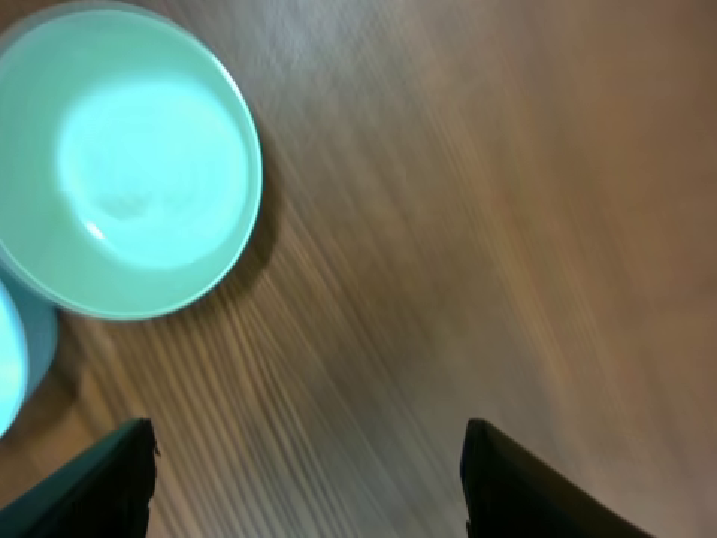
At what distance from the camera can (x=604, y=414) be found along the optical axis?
0.26 metres

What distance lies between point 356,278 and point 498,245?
70 mm

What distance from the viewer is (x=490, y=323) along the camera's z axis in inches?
9.78

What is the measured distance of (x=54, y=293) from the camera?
0.20m

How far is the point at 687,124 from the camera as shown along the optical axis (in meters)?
0.23

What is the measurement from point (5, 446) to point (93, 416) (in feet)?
0.19

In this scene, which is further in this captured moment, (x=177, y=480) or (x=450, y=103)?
(x=177, y=480)

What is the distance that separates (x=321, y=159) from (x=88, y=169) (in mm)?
113

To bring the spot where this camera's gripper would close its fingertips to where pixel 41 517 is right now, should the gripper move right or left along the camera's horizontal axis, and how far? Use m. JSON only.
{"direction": "left", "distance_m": 0.029}

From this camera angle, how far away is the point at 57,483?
6.3cm

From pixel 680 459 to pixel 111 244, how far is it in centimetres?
31.4

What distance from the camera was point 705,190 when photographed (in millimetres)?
240

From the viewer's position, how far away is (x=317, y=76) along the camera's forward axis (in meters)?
0.22

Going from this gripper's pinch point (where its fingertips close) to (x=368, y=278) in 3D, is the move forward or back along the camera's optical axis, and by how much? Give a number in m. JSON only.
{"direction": "forward", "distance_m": 0.146}

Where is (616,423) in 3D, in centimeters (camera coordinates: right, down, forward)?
(13.2, 8.0, 26.2)

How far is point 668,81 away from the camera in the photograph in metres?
0.23

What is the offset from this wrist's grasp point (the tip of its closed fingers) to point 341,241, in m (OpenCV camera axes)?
(0.001, -0.047, 0.142)

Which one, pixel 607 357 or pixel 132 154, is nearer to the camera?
pixel 132 154

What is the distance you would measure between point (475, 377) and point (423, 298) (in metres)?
0.05

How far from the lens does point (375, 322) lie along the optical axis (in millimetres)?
245

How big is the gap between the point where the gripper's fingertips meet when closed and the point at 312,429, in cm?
17.0

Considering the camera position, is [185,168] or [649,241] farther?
[649,241]

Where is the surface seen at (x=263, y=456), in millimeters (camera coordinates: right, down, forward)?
(-52, 101, 258)

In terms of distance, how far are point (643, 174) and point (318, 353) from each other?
0.17m

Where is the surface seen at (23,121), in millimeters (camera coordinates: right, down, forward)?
(-154, -68, 207)
